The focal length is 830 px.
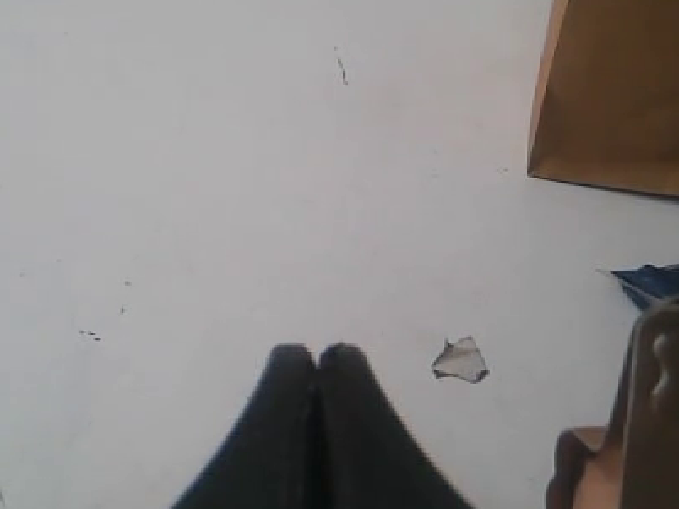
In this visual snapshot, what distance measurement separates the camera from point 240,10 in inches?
20.87

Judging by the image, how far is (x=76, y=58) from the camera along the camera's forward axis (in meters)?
0.471

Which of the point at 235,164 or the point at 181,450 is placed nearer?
the point at 181,450

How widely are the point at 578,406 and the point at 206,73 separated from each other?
0.274 m

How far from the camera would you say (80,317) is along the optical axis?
1.080 feet

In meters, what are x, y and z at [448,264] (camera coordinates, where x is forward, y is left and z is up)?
(0.371, -0.048, -0.004)

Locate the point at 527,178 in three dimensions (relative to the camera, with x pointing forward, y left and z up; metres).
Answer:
(0.423, -0.095, 0.039)

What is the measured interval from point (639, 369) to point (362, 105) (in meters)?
0.334

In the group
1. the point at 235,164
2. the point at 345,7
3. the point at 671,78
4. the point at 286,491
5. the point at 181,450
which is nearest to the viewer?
the point at 286,491

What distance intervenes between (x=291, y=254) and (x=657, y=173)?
18.6cm

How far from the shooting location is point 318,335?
1.096 ft

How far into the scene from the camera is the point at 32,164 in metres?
0.396

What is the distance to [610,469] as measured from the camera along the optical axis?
166 millimetres

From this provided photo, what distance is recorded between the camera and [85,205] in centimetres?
37.8

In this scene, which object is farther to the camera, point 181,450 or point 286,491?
point 181,450

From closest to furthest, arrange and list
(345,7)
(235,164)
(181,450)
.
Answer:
(181,450) < (235,164) < (345,7)

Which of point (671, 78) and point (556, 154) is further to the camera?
point (556, 154)

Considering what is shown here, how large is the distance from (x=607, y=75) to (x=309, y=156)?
0.146 m

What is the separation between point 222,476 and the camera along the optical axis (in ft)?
0.275

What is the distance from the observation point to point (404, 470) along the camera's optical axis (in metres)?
0.086

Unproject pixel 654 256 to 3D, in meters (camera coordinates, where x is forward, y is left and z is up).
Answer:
(0.388, -0.143, 0.000)

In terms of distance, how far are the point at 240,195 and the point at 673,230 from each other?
0.205 m

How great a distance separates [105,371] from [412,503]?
251mm
